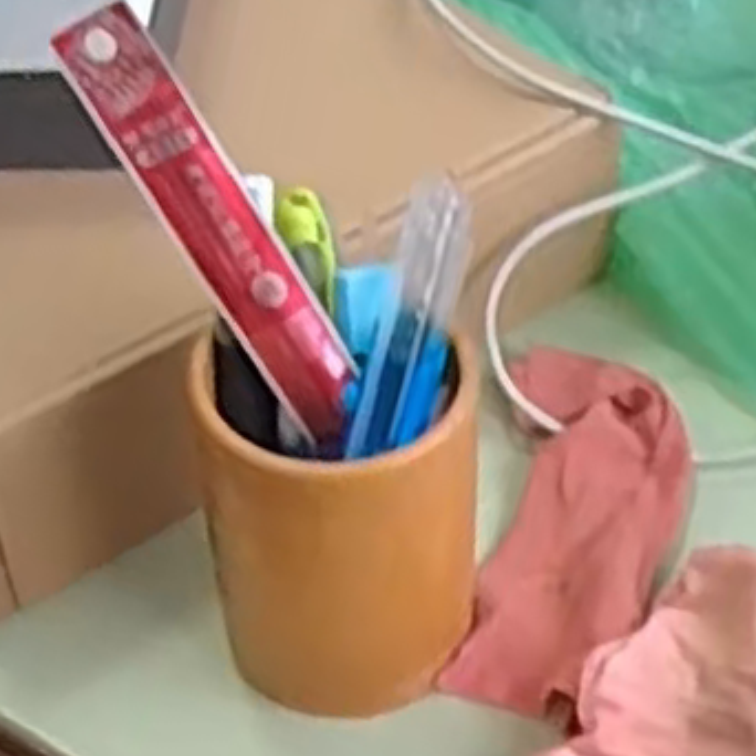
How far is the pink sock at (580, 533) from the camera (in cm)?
50.5
